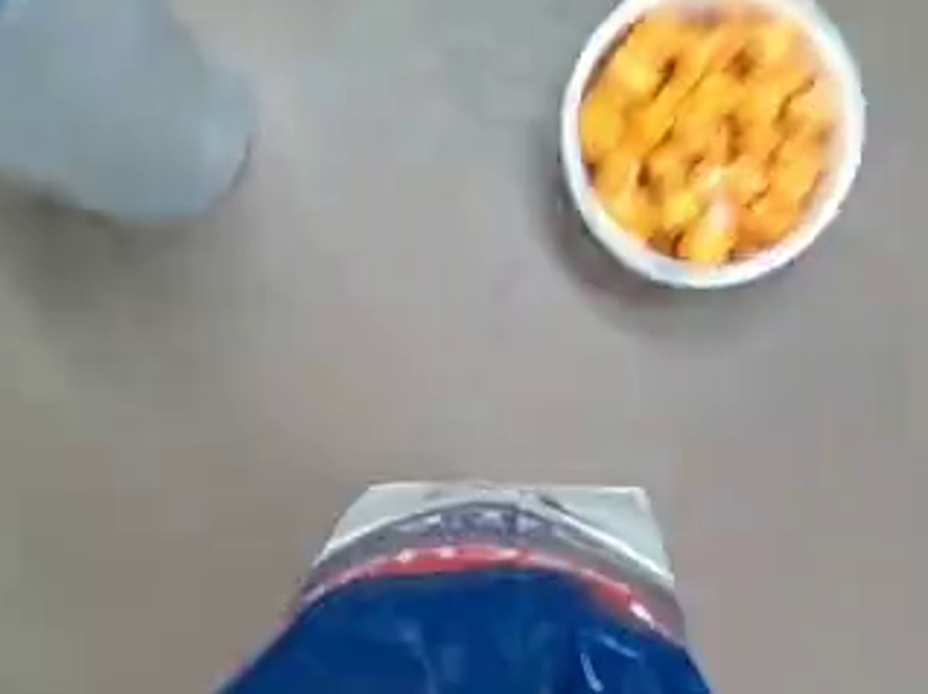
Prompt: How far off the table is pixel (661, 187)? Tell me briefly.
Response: Its height is 57 millimetres.

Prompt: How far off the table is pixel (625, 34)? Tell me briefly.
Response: It's 63 millimetres up.

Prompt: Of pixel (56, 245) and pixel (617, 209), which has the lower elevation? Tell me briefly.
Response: Pixel (56, 245) is lower.

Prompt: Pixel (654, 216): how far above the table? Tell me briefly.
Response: Its height is 54 millimetres.

